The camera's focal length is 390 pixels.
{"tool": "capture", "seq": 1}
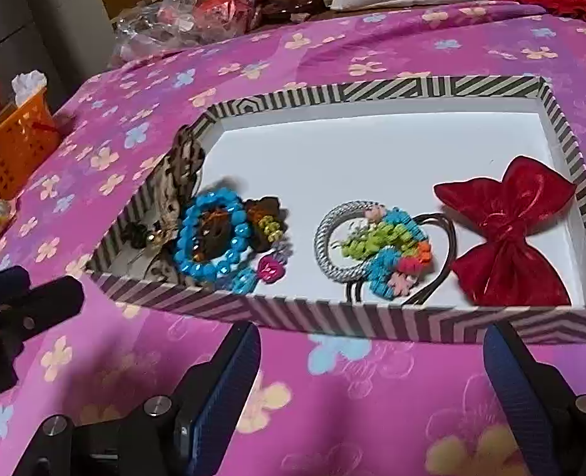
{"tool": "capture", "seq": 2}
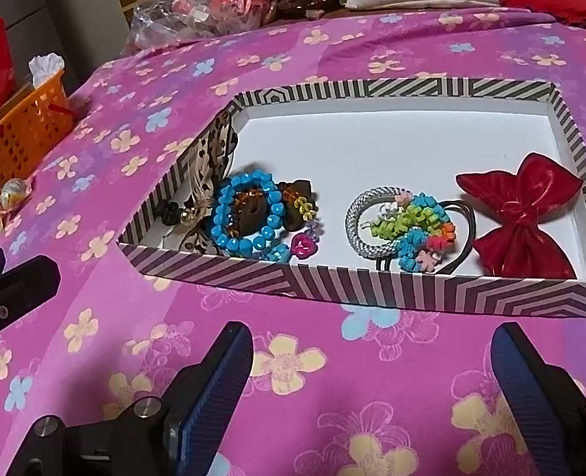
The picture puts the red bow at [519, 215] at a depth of 205mm.
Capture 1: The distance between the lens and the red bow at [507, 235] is 184mm.
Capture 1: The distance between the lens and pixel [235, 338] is 109mm.
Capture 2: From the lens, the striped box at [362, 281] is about 199mm away.
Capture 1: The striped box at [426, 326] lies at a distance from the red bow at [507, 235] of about 71mm.
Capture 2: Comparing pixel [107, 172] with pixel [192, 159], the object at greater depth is pixel [107, 172].
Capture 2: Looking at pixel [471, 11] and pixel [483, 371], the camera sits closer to pixel [483, 371].
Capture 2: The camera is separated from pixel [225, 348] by 103mm.
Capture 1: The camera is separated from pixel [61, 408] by 225mm.
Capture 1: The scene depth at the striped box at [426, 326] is 165mm.
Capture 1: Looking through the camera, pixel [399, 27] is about 465mm away.
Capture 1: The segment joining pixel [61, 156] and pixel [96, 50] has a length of 1191mm.
